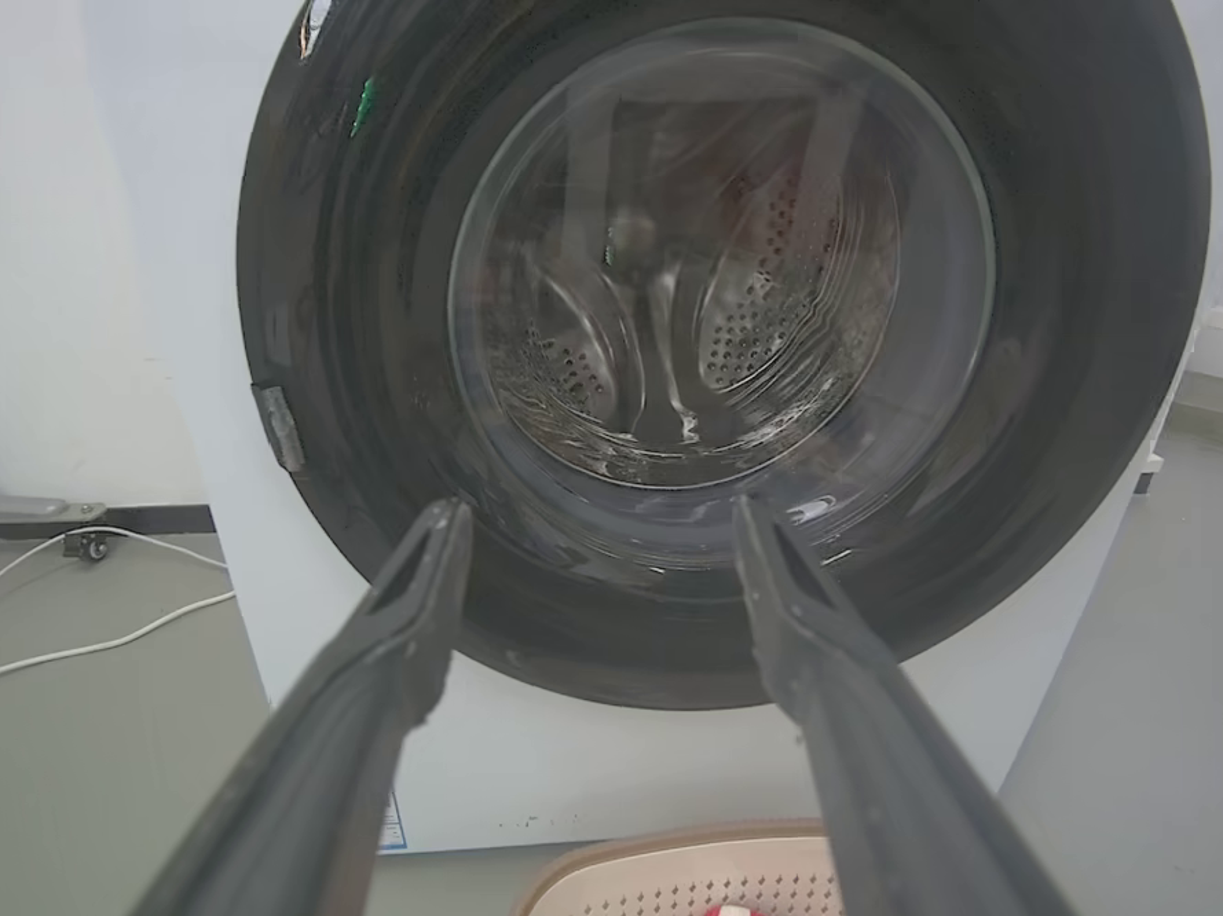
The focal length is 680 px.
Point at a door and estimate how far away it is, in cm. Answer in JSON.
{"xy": [1062, 275], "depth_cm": 34.7}
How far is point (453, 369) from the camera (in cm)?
38.5
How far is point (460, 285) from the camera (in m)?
0.366
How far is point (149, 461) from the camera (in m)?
1.010
